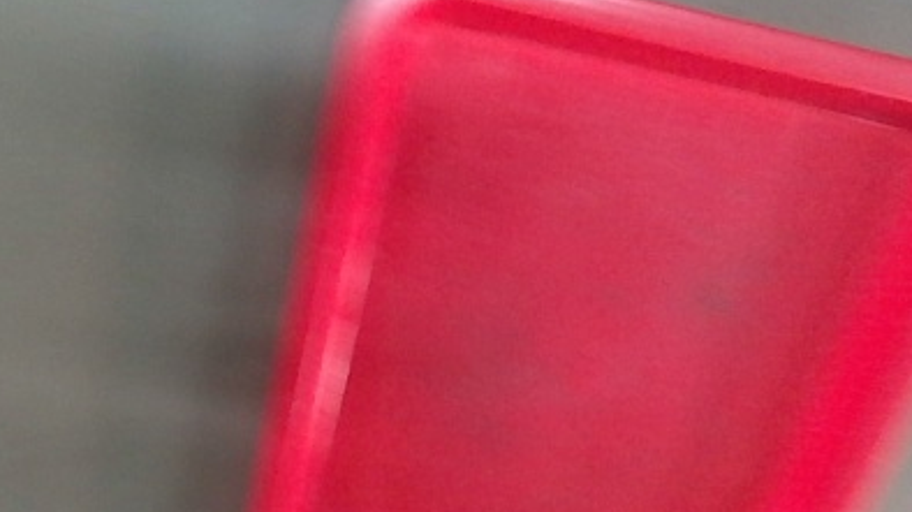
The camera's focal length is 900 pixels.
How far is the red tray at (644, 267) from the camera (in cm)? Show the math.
Actual size ≈ 26.6 cm
Edge pixels: (292, 300), (900, 435)
Size in the image = √((900 - 292)² + (435 - 300)²) = 623 px
Distance = focal length · actual size / size in the image = 900 · 26.6 / 623 = 38.4 cm
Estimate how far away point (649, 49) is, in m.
0.34
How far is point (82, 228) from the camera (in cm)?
38.3
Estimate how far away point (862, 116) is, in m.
0.36
